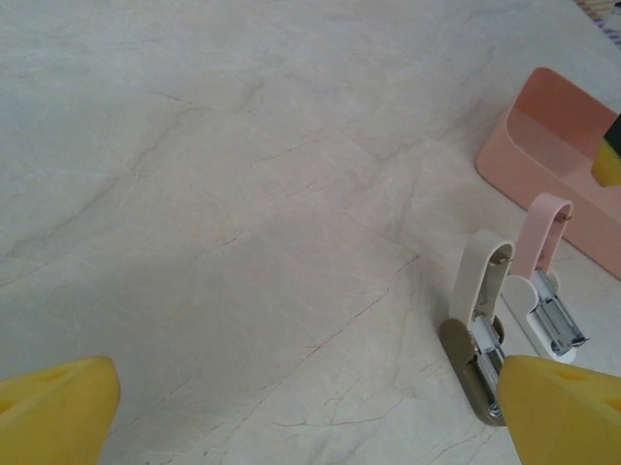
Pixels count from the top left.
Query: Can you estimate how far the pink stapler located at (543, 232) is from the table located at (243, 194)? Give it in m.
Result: 0.186
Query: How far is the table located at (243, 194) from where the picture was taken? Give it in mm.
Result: 245
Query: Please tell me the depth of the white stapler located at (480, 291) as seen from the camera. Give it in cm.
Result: 22.0
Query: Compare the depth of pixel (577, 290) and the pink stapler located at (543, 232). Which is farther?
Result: pixel (577, 290)
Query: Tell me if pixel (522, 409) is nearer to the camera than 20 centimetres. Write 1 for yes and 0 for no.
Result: 1
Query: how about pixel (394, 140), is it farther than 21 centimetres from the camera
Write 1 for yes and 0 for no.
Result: 1
